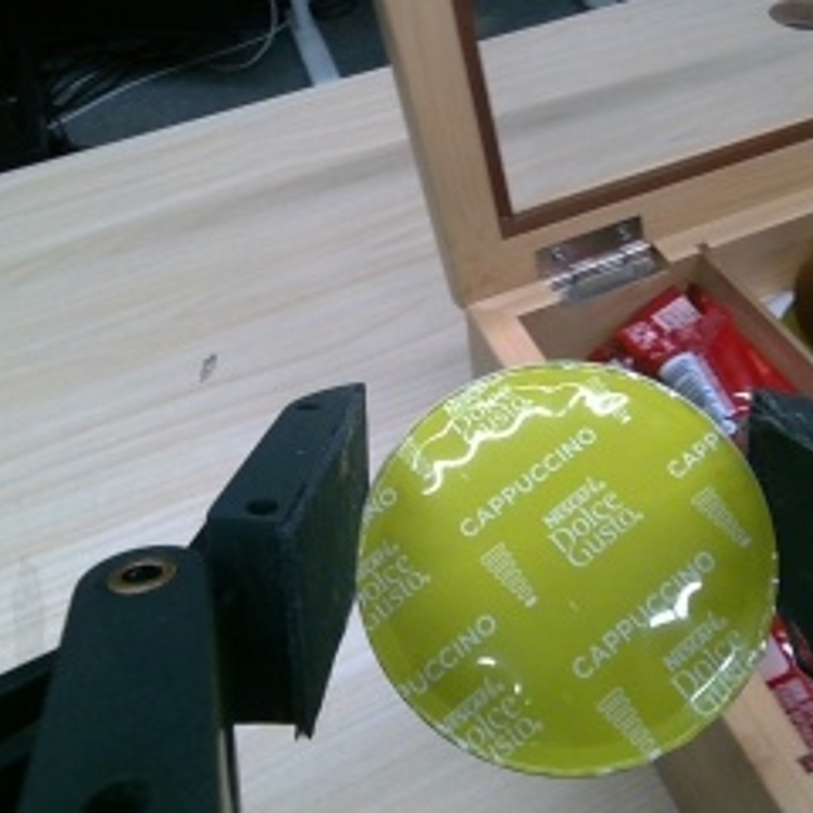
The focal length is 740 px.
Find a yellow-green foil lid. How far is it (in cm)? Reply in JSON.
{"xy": [570, 567], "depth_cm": 8.3}
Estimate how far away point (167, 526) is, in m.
0.271
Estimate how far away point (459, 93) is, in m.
0.204
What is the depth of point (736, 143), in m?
0.246
